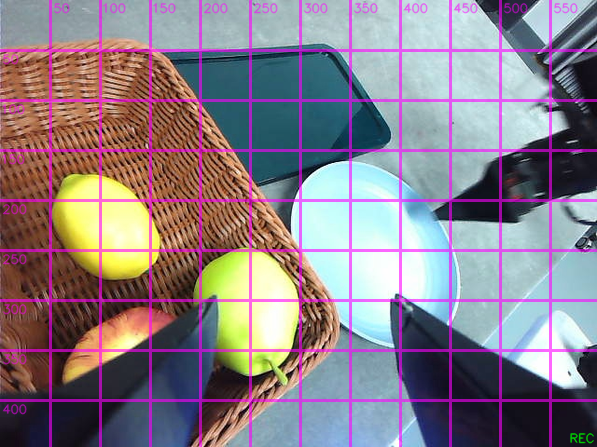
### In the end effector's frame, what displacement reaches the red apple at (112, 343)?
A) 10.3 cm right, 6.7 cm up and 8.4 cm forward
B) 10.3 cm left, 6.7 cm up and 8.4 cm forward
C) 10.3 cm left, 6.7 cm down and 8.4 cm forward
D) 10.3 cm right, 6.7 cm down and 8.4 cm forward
C

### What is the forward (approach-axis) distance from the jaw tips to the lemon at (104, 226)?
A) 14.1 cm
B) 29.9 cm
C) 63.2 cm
A

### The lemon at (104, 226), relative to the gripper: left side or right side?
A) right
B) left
B

